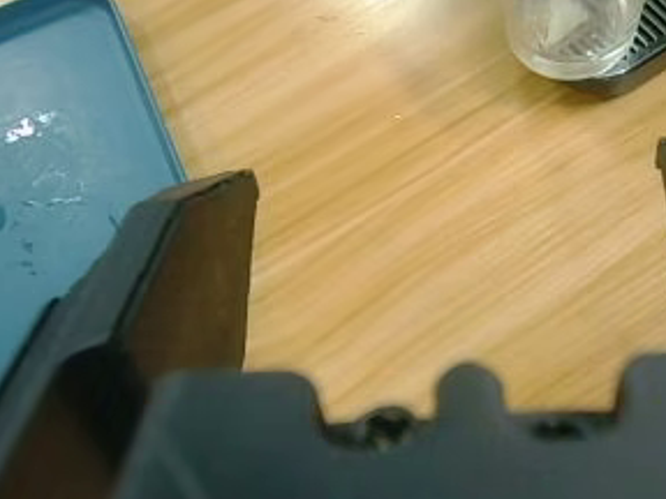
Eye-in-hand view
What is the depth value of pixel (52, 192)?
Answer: 39 centimeters
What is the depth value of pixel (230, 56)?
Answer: 40 centimeters
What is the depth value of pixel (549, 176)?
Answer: 33 centimeters
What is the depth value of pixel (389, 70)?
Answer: 38 centimeters
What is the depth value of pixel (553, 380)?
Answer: 29 centimeters
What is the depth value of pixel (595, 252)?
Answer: 31 centimeters
